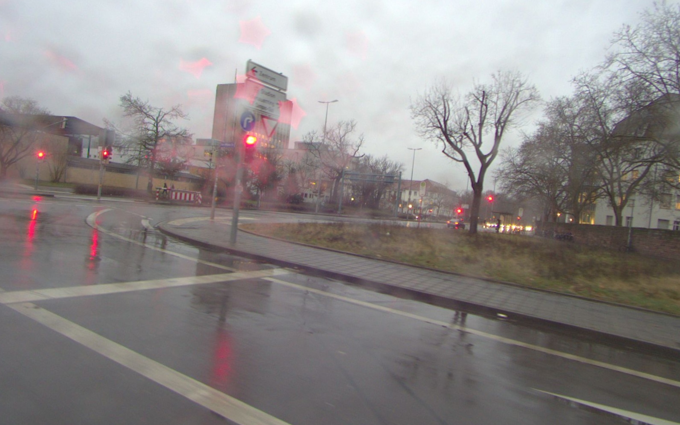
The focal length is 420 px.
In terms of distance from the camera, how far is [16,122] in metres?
37.6

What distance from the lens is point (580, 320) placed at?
7729mm

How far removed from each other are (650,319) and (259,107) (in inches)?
422

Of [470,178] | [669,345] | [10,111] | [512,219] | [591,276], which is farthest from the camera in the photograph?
[512,219]

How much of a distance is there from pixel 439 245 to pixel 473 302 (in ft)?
29.8

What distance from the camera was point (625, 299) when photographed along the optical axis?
31.9ft

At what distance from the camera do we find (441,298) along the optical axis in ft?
27.6

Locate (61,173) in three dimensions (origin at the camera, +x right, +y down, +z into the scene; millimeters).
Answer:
(-32415, -4382, 48119)

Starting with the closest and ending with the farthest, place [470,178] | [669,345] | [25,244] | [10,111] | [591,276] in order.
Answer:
[669,345], [25,244], [591,276], [470,178], [10,111]

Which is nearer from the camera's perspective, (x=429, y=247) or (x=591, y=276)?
(x=591, y=276)

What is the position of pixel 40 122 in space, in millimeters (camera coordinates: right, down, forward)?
(-28456, -8217, 39235)

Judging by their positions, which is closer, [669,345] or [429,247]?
[669,345]

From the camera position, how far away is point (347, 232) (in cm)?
1727

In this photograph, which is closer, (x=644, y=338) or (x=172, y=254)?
(x=644, y=338)

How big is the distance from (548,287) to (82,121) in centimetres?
7895

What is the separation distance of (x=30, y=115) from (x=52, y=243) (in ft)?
129

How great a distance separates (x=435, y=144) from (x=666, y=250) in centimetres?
2096

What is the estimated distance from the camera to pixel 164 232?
46.1ft

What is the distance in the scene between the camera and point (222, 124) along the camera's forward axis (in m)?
12.4

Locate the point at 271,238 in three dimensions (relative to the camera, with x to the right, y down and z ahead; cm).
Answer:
(-234, 85, 1438)

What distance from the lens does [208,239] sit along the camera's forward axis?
500 inches

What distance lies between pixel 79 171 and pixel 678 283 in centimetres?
6289

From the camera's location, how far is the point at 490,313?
312 inches
